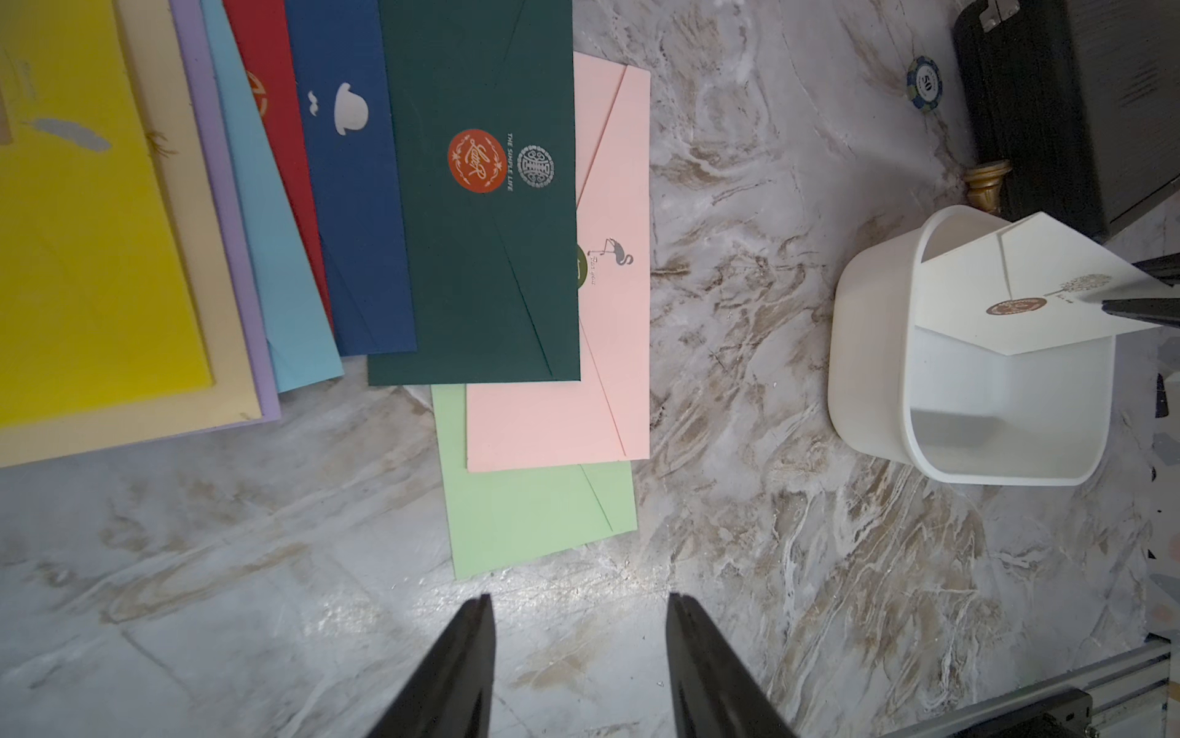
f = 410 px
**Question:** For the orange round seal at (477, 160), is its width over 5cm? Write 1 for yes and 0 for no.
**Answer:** 0

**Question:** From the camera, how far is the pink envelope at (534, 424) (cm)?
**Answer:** 23.5cm

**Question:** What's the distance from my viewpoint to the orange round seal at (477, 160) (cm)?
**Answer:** 22.0cm

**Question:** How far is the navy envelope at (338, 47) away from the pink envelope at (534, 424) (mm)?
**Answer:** 197mm

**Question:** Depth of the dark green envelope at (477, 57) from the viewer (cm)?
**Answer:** 21.9cm

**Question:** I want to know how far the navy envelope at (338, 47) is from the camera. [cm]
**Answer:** 19.6cm

